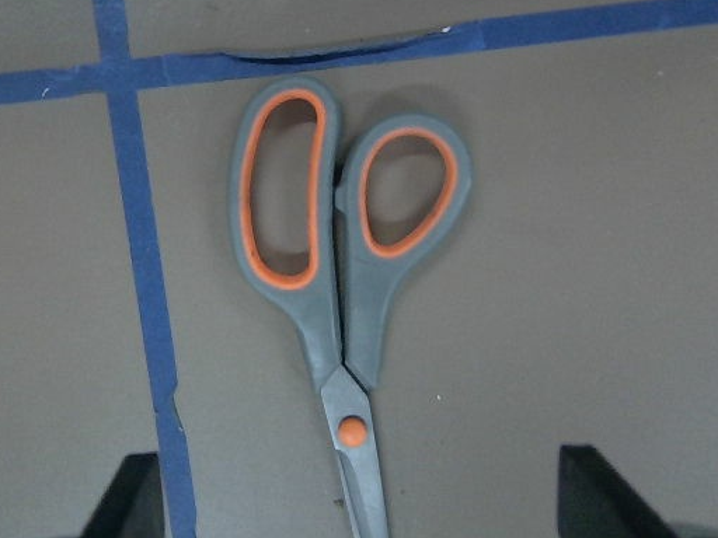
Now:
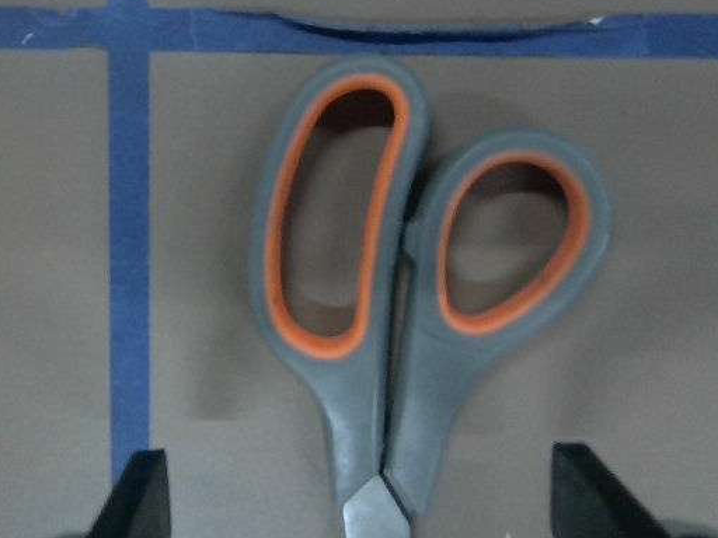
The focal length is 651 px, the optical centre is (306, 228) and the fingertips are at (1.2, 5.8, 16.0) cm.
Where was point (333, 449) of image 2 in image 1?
[307, 351]
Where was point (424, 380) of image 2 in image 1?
[362, 294]
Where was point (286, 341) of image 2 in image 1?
[264, 281]
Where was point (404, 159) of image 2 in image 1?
[327, 144]
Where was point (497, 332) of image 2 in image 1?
[407, 254]
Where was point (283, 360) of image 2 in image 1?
[264, 296]
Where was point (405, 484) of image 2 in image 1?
[361, 368]
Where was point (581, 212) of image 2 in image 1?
[451, 164]
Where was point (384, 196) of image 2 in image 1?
[317, 172]
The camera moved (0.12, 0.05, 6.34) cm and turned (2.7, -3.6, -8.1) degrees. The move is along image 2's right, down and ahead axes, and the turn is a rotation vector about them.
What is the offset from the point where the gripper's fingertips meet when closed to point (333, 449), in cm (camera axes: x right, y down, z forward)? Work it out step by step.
Match in image 1: (307, 351)
Lens distortion: small
With the camera's turn undone = (307, 351) rotated by (-2.7, 3.6, 8.1) degrees = (328, 385)
Shift in y = 385 - 449 = -64 px
Pixels from centre = 385 - 228 = 157 px
Depth = (focal length · move down - pixels from centre · move ahead) / shift = (651 · 0.05 - 157 · 6.34) / (-64) = (32.55 - 995.38) / (-64) = -962.83 / (-64) = 15.0 cm
Right of the camera = (x - centre x) · depth / focal length = (333 - 306) · 15.0 / 651 = 0.6 cm
Down from the camera = (y - centre y) · depth / focal length = (449 - 228) · 15.0 / 651 = 5.1 cm
From the fingertips = (right, down, depth) - fingertips = (0.6, 5.1, 15.0) - (1.2, 5.8, 16.0) = (-0.6, -0.7, -1.0) cm
Would the fingertips close on that exact spot? yes
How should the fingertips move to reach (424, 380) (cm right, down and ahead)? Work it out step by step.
Match in image 1: (362, 294)
Lens distortion: small
With the camera's turn undone = (362, 294) rotated by (-2.7, 3.6, 8.1) degrees = (392, 336)
Shift in y = 336 - 380 = -44 px
Pixels from centre = 336 - 228 = 108 px
Depth = (focal length · move down - pixels from centre · move ahead) / shift = (651 · 0.05 - 108 · 6.34) / (-44) = (32.55 - 684.72) / (-44) = -652.17 / (-44) = 14.8 cm
Right of the camera = (x - centre x) · depth / focal length = (424 - 306) · 14.8 / 651 = 2.7 cm
Down from the camera = (y - centre y) · depth / focal length = (380 - 228) · 14.8 / 651 = 3.5 cm
From the fingertips = (right, down, depth) - fingertips = (2.7, 3.5, 14.8) - (1.2, 5.8, 16.0) = (1.5, -2.3, -1.2) cm
Would the fingertips close on that exact spot? no
